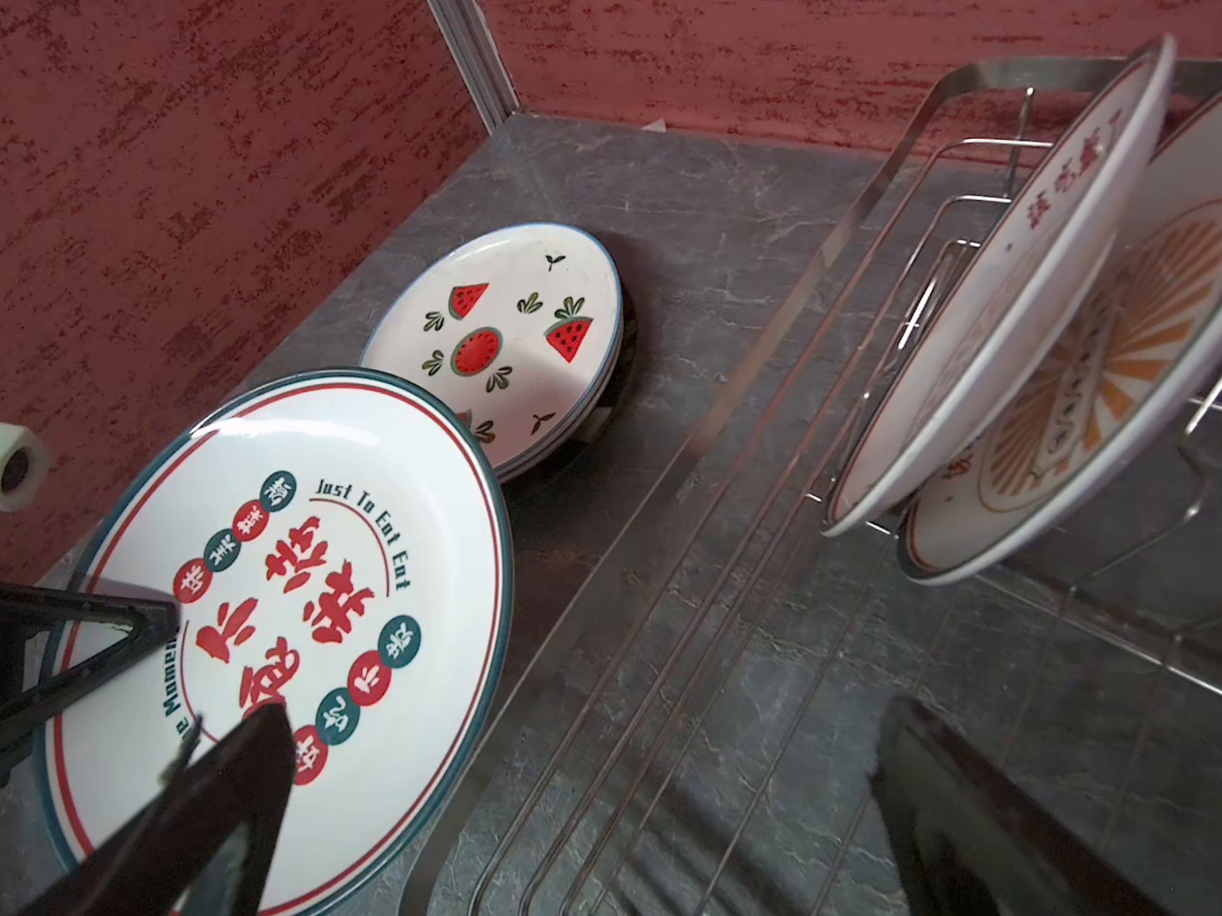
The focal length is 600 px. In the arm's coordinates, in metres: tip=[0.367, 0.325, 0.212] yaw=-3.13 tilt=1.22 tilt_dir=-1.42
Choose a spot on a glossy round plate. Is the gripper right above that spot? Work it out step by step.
Glossy round plate: pixel (287, 619)
Spot straight below the gripper: (758, 884)
Error right in the image ≈ -0.168 m
Error up in the image ≈ 0.081 m
Image right, in the arm's axes = (cos(yaw), sin(yaw)) = (cos(-3.13), sin(-3.13)) = (-1.000, -0.012)
Image up, in the arm's axes = (-sin(yaw), cos(yaw)) = (0.012, -1.000)
Move = error right × image right + error up × image up = -0.168 × (-1.000, -0.012) + 0.081 × (0.012, -1.000) = (0.169, -0.079) m
Goal = tip + move = (0.367, 0.325) + (0.169, -0.079) = (0.536, 0.246) m
Distance to move = √(0.169² + (-0.079)²) = 0.187 m
Lined up (within 0.02 m)? 0.187 ≥ 0.02, so no
